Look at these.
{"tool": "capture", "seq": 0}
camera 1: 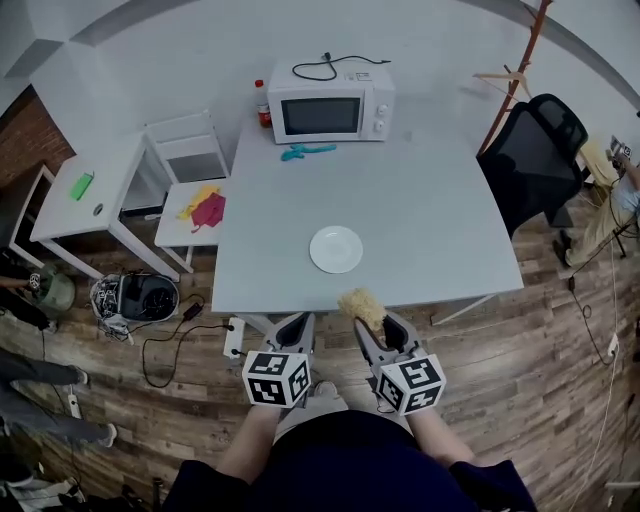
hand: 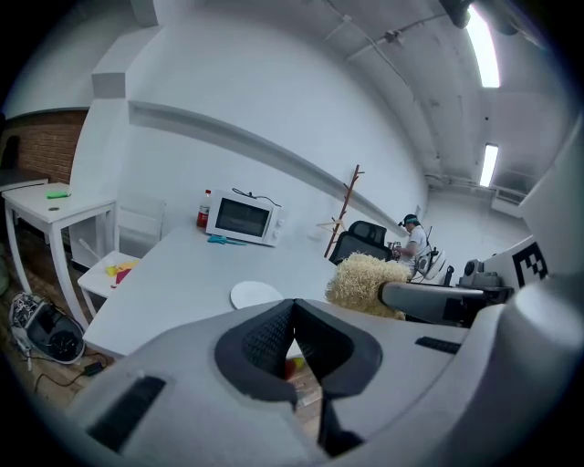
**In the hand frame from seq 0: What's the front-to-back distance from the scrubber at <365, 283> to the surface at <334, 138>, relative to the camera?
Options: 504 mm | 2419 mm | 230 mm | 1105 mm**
1105 mm

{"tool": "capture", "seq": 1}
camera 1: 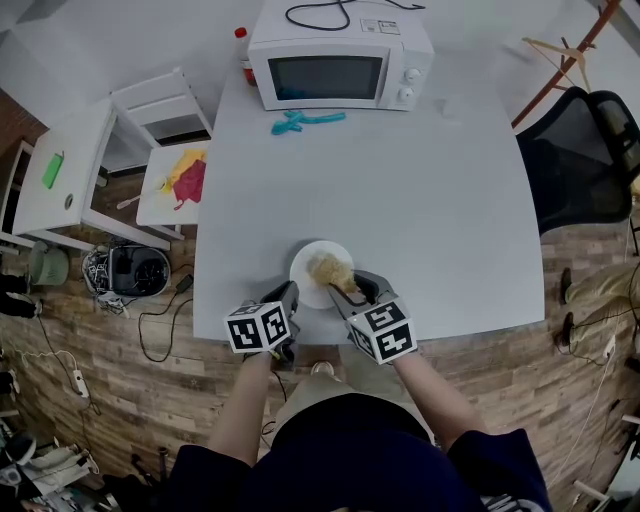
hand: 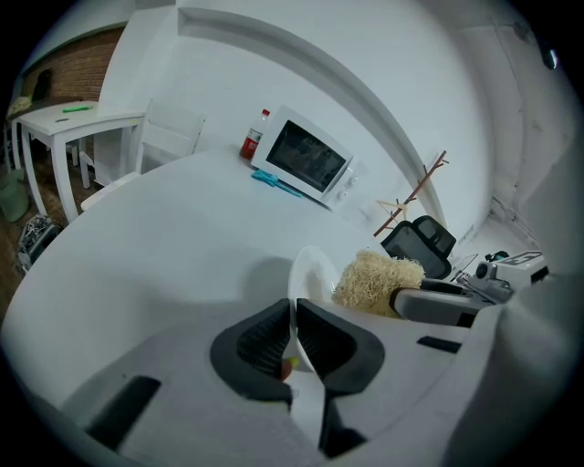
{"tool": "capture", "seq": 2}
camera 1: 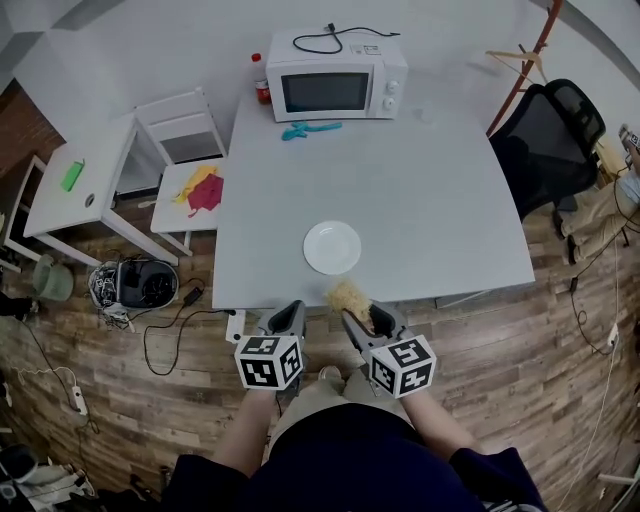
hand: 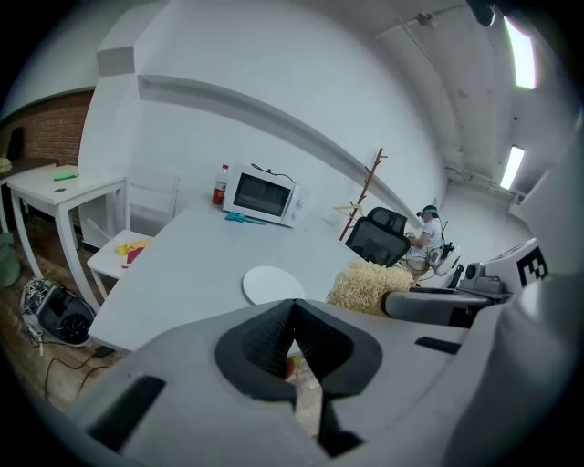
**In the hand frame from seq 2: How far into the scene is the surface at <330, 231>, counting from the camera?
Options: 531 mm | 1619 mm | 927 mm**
1619 mm

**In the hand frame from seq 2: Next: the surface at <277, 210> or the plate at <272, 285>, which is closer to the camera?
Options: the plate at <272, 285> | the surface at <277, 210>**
the plate at <272, 285>

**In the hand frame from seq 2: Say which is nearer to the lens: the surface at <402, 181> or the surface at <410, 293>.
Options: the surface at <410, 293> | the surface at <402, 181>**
the surface at <410, 293>

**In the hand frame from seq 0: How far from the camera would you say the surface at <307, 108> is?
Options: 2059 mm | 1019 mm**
1019 mm

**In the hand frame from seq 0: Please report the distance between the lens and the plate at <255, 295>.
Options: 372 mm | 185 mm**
372 mm

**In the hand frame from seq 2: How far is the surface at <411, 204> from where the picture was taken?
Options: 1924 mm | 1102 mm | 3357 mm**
1924 mm

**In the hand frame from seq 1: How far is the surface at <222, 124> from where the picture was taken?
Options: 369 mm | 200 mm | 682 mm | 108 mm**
682 mm

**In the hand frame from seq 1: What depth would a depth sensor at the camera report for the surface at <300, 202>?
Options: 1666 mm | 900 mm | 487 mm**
487 mm

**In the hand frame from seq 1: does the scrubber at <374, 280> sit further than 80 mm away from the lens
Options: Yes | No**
Yes

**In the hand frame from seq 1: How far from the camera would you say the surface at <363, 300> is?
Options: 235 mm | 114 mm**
114 mm

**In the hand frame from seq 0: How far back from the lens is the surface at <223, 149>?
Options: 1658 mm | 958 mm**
958 mm

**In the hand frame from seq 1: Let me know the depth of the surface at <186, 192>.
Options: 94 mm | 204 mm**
204 mm

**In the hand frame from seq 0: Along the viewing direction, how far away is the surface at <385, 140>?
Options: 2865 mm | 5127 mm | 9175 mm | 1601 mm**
1601 mm

